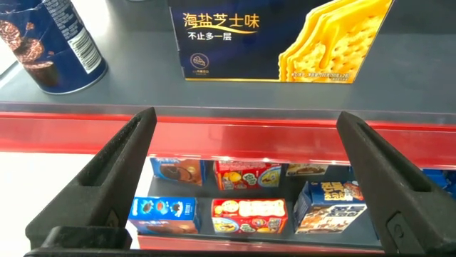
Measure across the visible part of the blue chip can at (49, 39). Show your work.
Physical size ≈ 5.5 cm
Edge pixels: (17, 58), (82, 21)
Apparent size = sqrt((82 - 17)^2 + (58 - 21)^2) = 75 px
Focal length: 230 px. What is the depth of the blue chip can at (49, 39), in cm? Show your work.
Distance = focal length * physical size / apparent size = 230 * 5.5 / 75 = 16.9 cm
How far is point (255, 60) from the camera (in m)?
0.192
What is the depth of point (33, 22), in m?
0.161
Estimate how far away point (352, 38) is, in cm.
17.3
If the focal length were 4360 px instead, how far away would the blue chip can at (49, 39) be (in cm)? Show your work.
Distance = focal length * physical size / apparent size = 4360 * 5.5 / 75 = 319.7 cm
